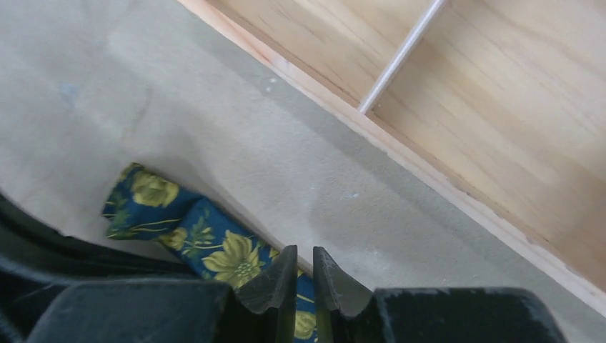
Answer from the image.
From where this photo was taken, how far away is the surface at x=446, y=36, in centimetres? About 13.6 cm
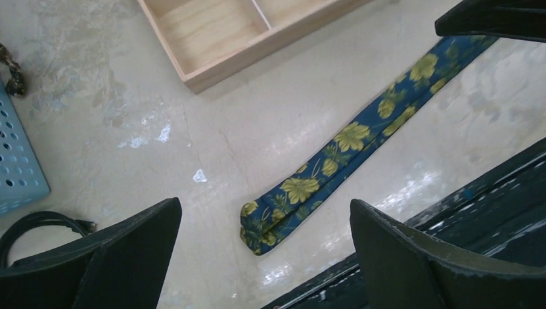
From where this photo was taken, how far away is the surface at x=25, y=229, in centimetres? About 34.7 cm
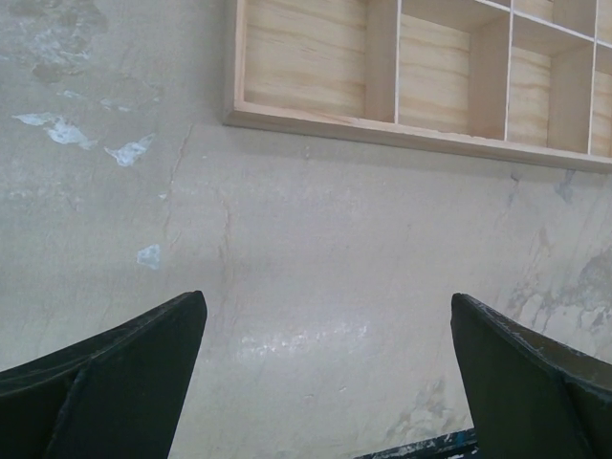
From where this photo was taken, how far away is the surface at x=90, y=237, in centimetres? About 27.8 cm
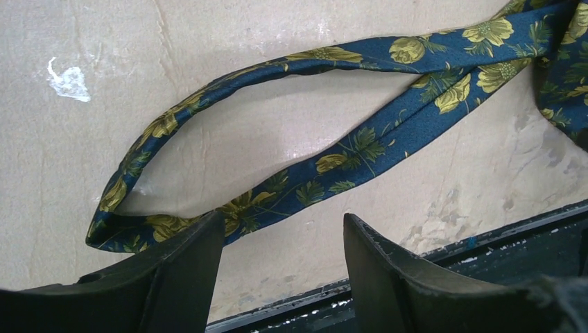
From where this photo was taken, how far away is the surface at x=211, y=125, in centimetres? About 18.1 cm
